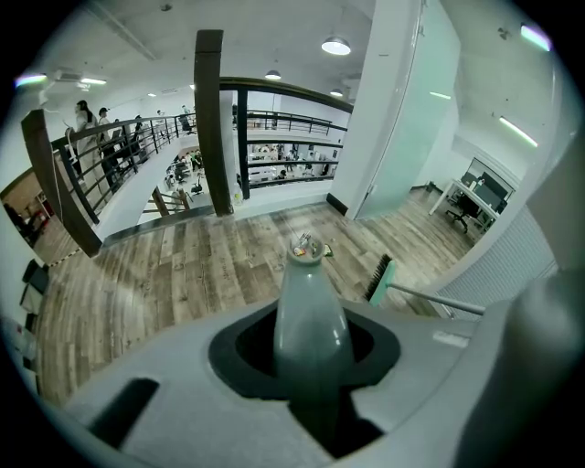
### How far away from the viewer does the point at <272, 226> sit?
about 1164 mm

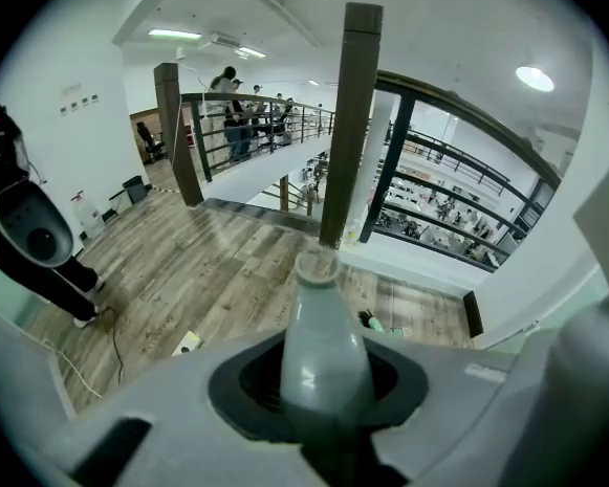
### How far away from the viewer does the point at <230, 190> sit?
about 1881 mm

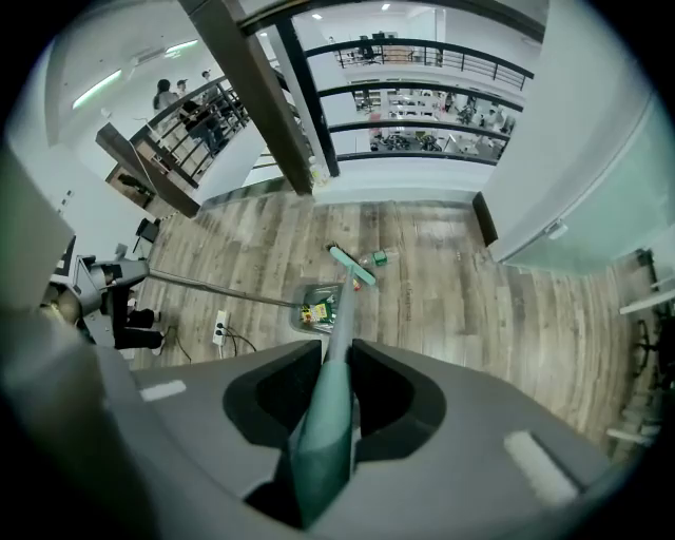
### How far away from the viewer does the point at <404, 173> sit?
about 862 mm

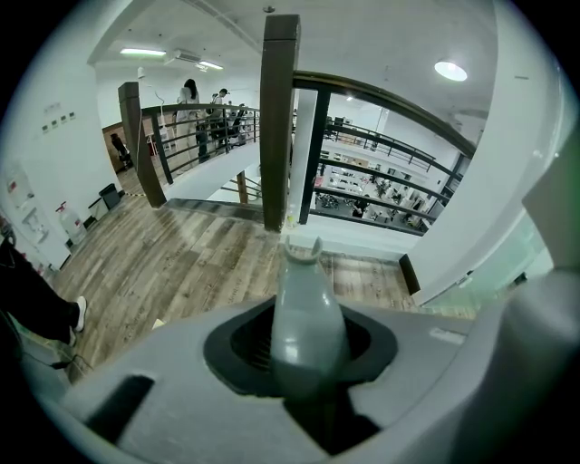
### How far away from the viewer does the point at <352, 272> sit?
about 911 mm

